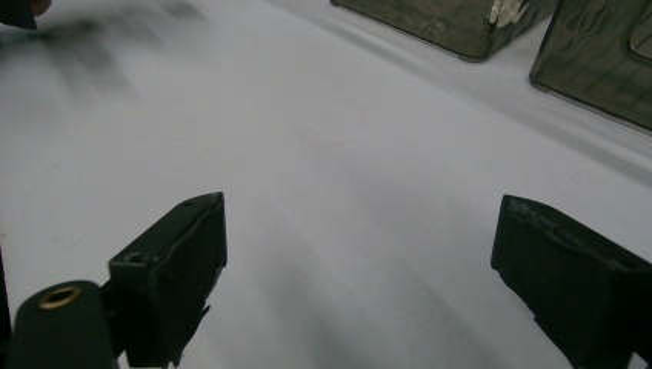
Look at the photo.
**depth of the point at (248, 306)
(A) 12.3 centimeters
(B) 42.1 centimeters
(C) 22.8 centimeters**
(A) 12.3 centimeters

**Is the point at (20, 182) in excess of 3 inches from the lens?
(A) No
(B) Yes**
(B) Yes

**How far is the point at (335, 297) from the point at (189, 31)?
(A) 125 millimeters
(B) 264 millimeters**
(B) 264 millimeters

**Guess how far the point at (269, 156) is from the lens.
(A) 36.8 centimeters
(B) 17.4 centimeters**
(B) 17.4 centimeters

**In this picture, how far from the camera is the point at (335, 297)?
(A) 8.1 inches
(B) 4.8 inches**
(B) 4.8 inches

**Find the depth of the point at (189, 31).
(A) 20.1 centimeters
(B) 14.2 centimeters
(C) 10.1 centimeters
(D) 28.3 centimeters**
(D) 28.3 centimeters

